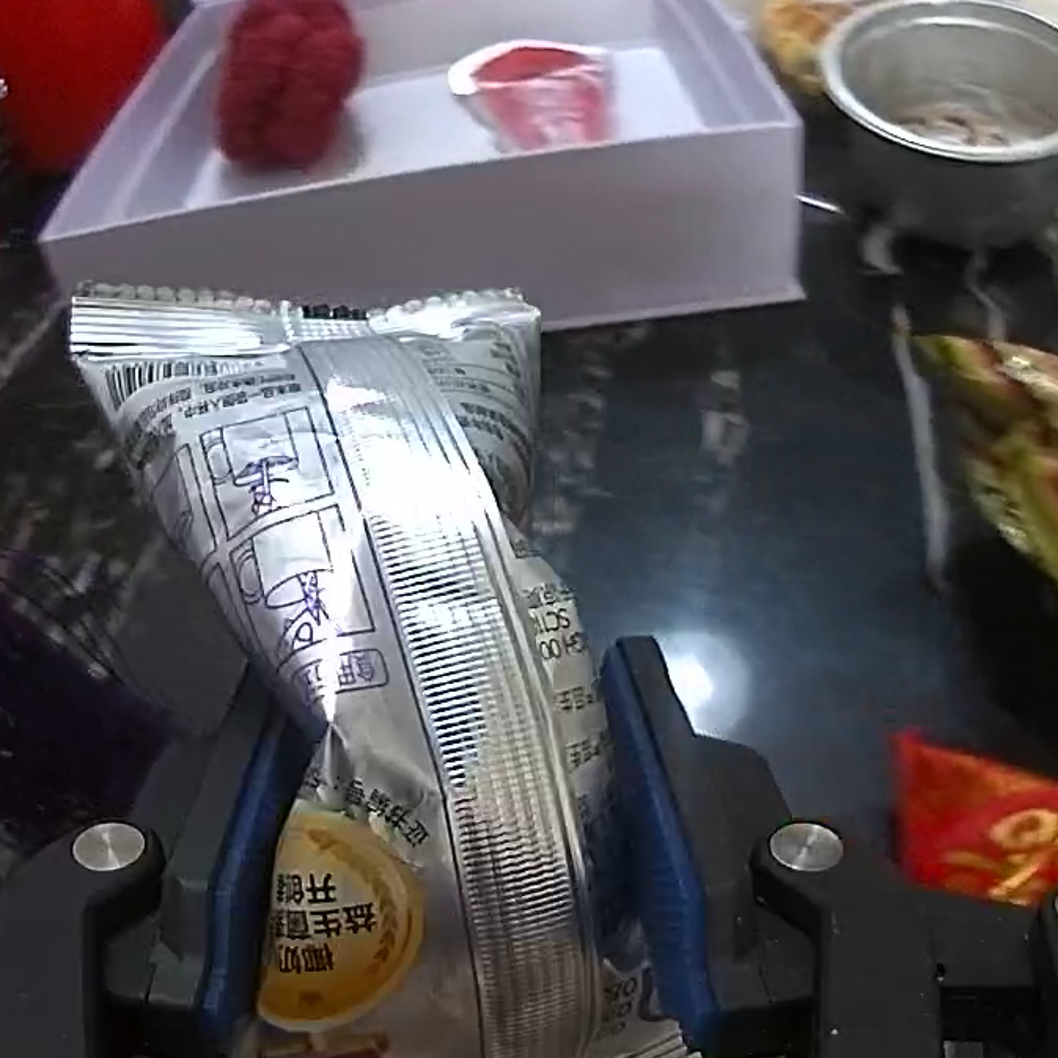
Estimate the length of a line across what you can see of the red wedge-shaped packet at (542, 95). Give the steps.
Physical size ~ 6.0 cm
Opposite edges: (467, 104), (610, 87)
Size in pixels = sqrt((610 - 467)**2 + (104 - 87)**2) = 144 px
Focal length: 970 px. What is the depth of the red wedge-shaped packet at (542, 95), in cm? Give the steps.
Distance = focal length * physical size / size in pixels = 970 * 6.0 / 144 = 40.4 cm
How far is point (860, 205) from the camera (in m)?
0.310
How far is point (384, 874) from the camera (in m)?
0.081
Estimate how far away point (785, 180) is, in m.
0.253
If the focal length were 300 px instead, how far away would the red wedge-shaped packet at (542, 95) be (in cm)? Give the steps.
Distance = focal length * physical size / size in pixels = 300 * 6.0 / 144 = 12.5 cm
